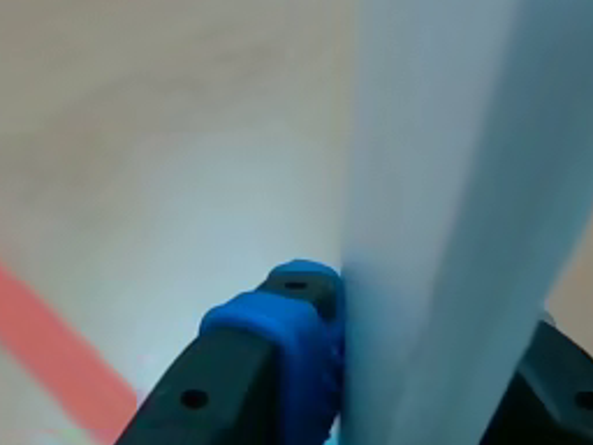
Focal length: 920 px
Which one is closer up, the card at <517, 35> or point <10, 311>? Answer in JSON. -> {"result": "card at <517, 35>"}
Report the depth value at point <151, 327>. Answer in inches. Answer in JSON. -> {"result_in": 11.6}
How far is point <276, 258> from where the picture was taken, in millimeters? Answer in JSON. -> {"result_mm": 313}
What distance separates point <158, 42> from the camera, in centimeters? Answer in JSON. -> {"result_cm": 38.4}
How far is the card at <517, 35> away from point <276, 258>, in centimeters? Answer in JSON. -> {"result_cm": 26.9}
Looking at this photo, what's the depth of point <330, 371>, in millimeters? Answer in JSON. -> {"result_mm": 106}
